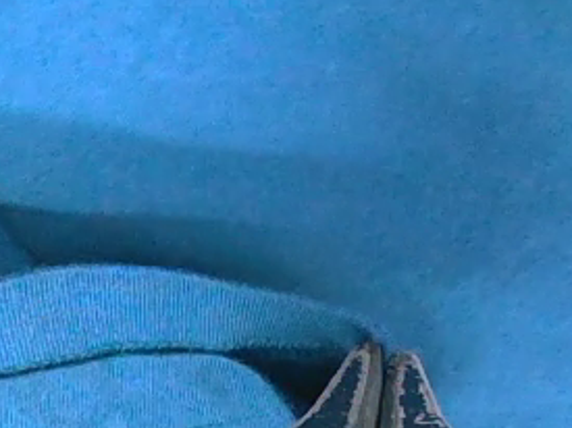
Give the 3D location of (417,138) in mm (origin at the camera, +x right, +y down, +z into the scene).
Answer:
(26, -15, 161)

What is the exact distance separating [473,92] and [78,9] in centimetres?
7.2

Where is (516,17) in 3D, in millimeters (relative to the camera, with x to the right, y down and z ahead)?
(43, -37, 151)

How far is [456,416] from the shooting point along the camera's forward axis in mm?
196

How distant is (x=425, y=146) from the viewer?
16.2 cm

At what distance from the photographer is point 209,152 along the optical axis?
0.160 m

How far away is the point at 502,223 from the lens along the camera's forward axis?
17.2cm

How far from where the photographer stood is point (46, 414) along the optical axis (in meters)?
0.168

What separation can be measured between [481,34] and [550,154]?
31 millimetres

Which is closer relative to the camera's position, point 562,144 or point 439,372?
point 562,144

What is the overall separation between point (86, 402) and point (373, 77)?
8.5 centimetres

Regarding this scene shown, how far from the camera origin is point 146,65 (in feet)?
0.497

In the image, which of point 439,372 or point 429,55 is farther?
point 439,372

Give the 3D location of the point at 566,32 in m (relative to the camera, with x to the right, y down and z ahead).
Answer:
(0.054, -0.035, 0.153)

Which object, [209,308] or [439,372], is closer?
[209,308]

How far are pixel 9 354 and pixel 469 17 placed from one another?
0.350 feet

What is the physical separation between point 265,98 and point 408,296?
5.4cm

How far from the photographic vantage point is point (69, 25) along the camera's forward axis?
14.8 centimetres

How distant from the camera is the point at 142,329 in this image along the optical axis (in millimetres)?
163

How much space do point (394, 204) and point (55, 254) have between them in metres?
0.067

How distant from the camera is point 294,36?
15.1 centimetres
